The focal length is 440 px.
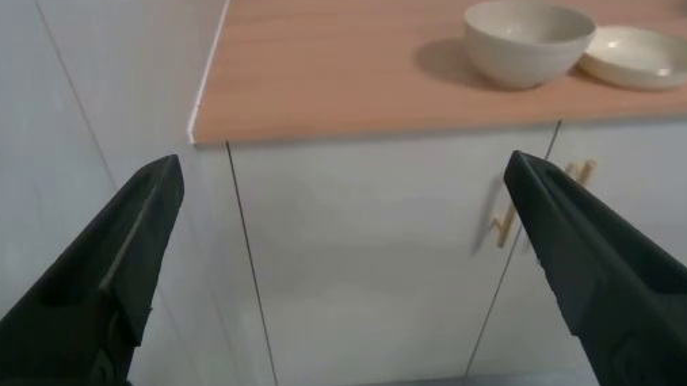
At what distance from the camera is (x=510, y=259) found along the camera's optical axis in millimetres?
684

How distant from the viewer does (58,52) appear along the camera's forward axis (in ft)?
0.669

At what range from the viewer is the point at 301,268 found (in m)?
0.627

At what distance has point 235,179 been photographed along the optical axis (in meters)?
0.493

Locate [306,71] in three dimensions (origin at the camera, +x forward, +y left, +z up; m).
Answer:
(0.542, 0.047, 0.151)

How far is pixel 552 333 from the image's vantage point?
2.961 ft

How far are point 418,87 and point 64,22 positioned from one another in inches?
15.06

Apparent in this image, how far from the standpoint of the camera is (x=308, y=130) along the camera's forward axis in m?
0.451

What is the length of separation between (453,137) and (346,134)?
0.402 ft

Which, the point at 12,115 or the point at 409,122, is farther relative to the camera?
the point at 409,122

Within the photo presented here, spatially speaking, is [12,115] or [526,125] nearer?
[12,115]

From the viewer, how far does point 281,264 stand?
24.20 inches

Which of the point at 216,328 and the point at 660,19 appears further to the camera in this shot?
the point at 660,19

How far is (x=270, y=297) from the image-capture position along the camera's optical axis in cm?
67.3

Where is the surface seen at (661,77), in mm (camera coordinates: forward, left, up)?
(500, -349, 127)

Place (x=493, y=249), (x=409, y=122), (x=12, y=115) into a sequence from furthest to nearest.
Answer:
(x=493, y=249), (x=409, y=122), (x=12, y=115)

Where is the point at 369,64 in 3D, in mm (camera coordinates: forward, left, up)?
(563, -31, 165)

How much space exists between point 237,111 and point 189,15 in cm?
12.4

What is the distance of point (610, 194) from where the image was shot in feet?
1.996

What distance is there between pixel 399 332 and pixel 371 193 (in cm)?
38.5

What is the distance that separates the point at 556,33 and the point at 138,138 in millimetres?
505

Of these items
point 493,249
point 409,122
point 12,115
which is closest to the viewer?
point 12,115

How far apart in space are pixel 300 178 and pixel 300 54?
0.185 meters
